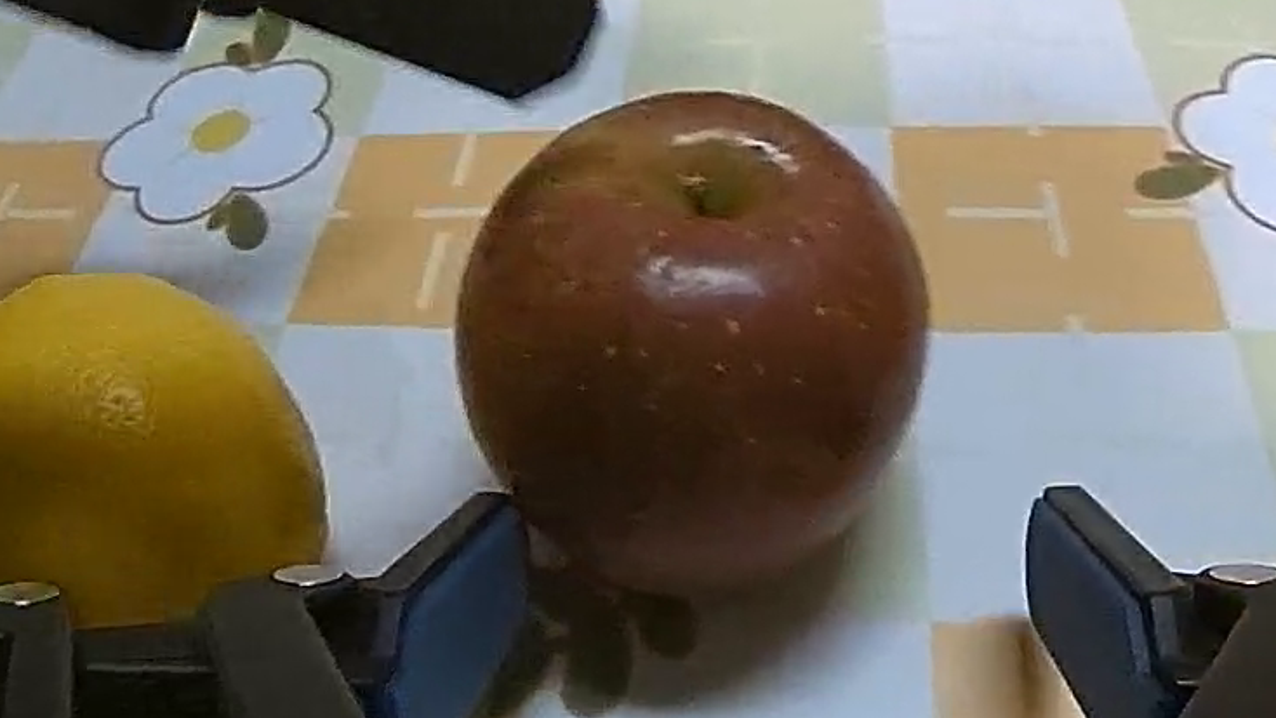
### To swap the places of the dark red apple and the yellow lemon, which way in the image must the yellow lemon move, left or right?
Right.

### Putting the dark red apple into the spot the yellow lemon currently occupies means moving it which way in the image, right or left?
Left.

